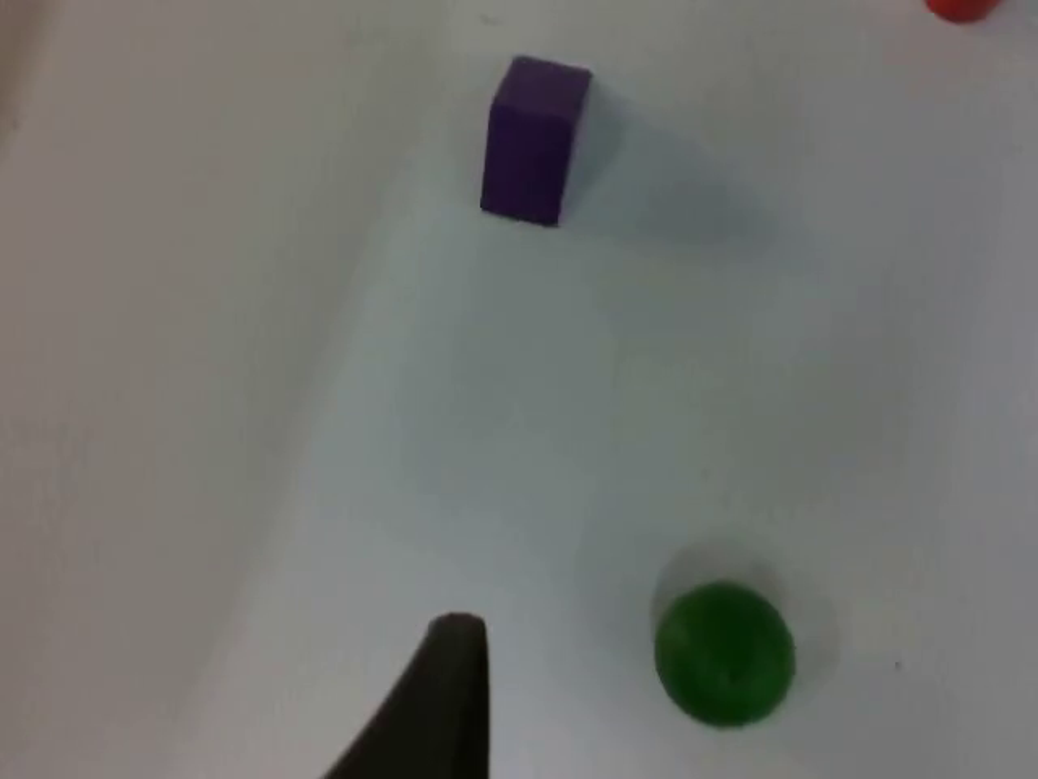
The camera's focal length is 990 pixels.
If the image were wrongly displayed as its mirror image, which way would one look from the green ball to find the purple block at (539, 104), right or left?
right
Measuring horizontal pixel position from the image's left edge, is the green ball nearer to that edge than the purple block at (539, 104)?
no
